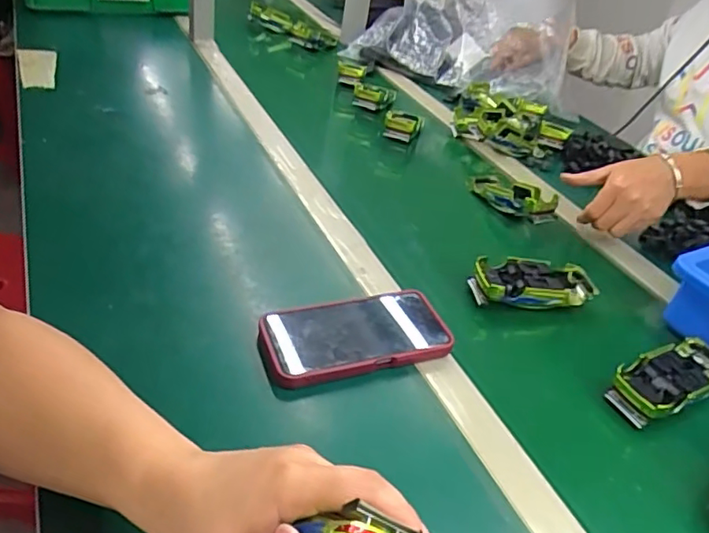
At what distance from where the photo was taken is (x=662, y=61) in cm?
107.4

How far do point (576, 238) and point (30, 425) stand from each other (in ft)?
2.053

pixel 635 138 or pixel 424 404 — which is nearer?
pixel 424 404

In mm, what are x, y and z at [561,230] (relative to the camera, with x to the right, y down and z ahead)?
(264, -46, 711)

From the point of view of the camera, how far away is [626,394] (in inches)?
19.29

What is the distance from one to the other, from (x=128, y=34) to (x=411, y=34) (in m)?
0.554

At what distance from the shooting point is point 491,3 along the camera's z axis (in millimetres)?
1063

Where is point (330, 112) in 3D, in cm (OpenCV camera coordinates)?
(-4.5, -28.9, 104.7)

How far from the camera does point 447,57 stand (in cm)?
110.9

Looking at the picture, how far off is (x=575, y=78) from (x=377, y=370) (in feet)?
2.932

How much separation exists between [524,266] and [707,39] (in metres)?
0.655

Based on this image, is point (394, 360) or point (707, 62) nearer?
point (394, 360)

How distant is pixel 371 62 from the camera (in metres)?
1.081

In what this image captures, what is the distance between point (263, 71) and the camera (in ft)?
3.969

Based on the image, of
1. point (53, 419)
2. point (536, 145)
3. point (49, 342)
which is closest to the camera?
point (53, 419)

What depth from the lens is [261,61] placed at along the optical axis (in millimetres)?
1209

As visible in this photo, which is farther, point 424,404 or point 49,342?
point 424,404

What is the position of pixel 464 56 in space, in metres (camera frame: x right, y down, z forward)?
(0.215, -0.411, 1.092)

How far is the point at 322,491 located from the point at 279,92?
1.047 m

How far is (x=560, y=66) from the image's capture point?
0.959m

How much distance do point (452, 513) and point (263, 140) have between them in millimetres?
560

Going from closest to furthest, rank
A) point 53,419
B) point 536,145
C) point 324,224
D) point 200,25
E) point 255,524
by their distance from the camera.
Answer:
point 255,524 → point 53,419 → point 324,224 → point 536,145 → point 200,25

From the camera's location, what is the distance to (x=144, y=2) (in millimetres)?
1095
